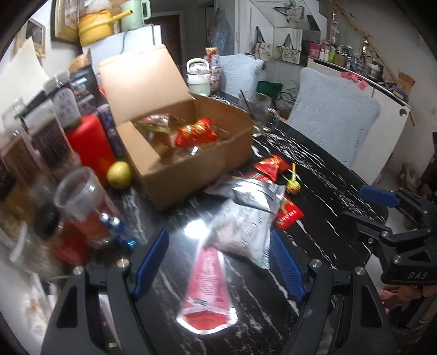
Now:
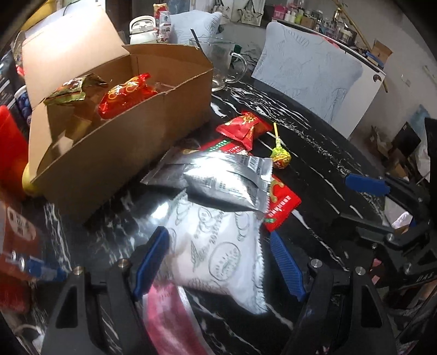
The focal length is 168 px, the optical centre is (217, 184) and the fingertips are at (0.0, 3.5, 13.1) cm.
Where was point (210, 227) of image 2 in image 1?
[245, 214]
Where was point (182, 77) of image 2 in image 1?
[233, 126]
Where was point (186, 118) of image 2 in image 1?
[235, 157]
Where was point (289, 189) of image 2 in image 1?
[296, 207]
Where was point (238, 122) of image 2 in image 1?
[268, 162]
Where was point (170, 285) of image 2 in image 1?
[214, 249]
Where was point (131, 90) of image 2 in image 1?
[200, 132]
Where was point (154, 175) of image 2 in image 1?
[214, 188]
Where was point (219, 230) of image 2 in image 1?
[249, 216]
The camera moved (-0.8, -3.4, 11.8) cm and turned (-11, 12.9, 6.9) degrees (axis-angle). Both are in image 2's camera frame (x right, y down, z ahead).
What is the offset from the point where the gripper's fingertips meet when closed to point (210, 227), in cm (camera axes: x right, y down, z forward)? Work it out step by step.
In image 1: (245, 214)
Lens distortion: small
Corrected for the turn = (245, 214) rotated by (11, -12.9, -6.9) degrees = (208, 180)
Disparity in y = 180 - 227 = -47 px
Pixels from centre = 180 - 184 = -4 px
Depth = (focal length * move down - pixels from centre * move ahead) / disparity = (168 * (-3.4) - (-4) * 11.8) / (-47) = (-571.2 - (-47.2)) / (-47) = -524 / (-47) = 11.1 cm
Right of the camera = (x - centre x) * depth / focal length = (210 - 217) * 11.1 / 168 = -0.5 cm
Down from the camera = (y - centre y) * depth / focal length = (227 - 184) * 11.1 / 168 = 2.8 cm
From the fingertips = (right, down, depth) - fingertips = (-0.5, 2.8, 11.1) - (0.0, 3.5, 13.1) = (-0.5, -0.7, -2.0) cm
Between the fingers? maybe
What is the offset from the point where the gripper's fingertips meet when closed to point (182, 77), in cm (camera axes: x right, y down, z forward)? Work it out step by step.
In image 1: (233, 126)
Lens distortion: too large to triangulate
Estimated depth: about 21.3 cm
Right of the camera: about -5.4 cm
Down from the camera: about -16.3 cm
From the fingertips = (right, down, depth) - fingertips = (-5.4, -16.3, 21.3) - (0.0, 3.5, 13.1) = (-5.4, -19.8, 8.2) cm
Between the fingers? no
